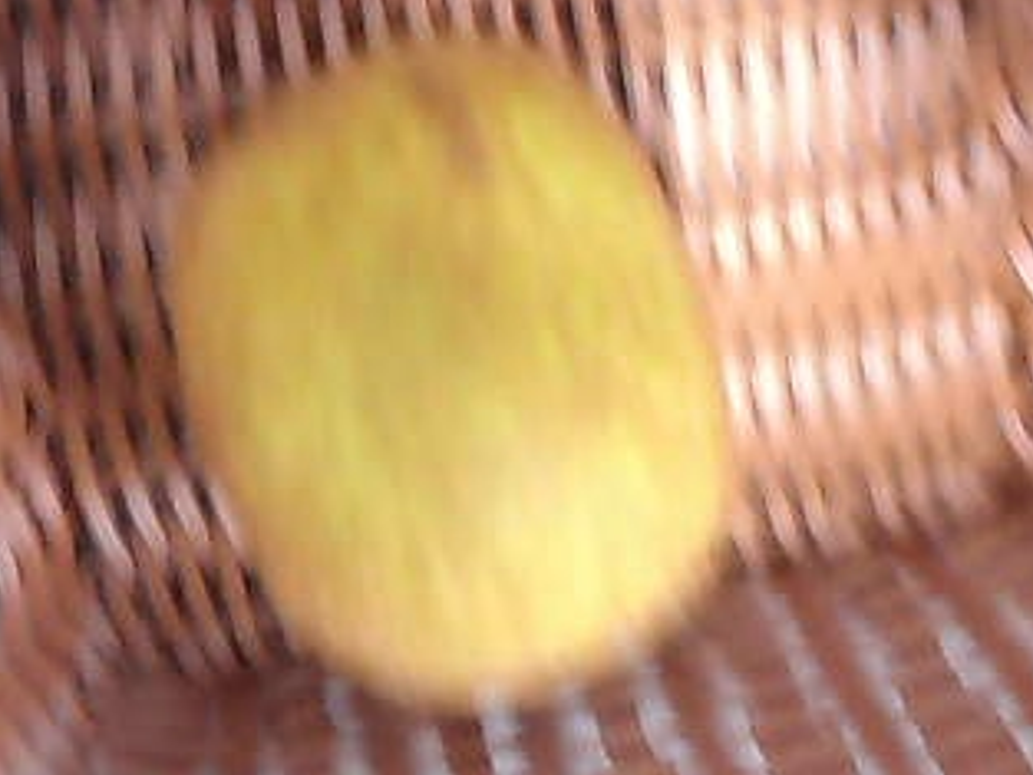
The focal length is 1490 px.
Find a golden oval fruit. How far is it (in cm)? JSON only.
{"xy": [450, 371], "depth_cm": 14.7}
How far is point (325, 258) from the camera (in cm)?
14.4
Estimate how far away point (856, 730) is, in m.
0.178
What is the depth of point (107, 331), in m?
0.189
